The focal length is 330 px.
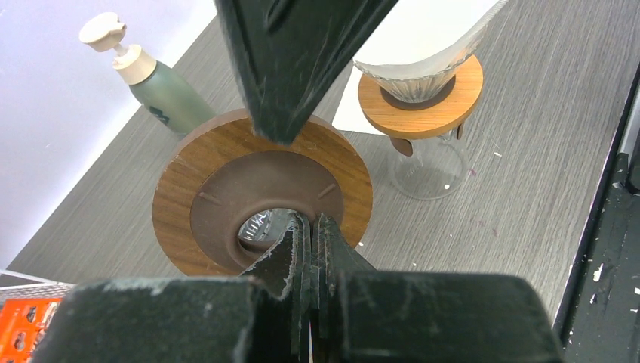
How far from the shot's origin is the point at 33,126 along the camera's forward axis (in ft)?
1.704

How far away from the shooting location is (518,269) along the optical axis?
1.029ft

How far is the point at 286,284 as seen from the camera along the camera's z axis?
72 mm

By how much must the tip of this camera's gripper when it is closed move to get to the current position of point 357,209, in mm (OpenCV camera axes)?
(21, -6, 5)

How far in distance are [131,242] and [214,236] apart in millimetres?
413

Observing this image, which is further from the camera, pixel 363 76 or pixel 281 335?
pixel 363 76

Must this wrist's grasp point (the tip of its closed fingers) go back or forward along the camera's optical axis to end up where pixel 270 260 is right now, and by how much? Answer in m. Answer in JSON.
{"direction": "back", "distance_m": 0.059}

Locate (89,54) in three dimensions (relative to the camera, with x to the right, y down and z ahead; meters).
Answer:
(-0.392, -0.218, 0.549)

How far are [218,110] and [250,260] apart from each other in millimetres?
451

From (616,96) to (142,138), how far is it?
68.6 centimetres

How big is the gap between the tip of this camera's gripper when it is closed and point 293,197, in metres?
0.019

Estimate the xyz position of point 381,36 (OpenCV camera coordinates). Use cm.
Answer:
(3.8, -9.0, 20.2)

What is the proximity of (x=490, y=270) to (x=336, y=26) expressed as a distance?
31.2 centimetres

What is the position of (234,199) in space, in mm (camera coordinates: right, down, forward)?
(-35, 7, 135)

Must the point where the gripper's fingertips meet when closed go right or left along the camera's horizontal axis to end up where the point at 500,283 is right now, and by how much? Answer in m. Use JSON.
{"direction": "right", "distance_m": 0.022}

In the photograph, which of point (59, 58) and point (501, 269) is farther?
point (59, 58)

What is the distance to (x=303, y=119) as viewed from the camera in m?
0.103

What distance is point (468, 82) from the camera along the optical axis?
0.254 meters

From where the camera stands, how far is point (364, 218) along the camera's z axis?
159 mm

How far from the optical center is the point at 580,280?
0.296 metres

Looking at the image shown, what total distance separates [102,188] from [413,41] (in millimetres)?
567

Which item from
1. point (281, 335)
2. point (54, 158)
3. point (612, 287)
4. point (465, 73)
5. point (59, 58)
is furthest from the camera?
point (54, 158)

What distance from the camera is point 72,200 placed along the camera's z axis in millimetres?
563

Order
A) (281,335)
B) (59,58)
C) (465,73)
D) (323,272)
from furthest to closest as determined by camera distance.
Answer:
(59,58)
(465,73)
(323,272)
(281,335)

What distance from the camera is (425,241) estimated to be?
35.2 cm

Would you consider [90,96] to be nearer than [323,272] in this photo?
No

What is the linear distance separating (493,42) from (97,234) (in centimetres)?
65.0
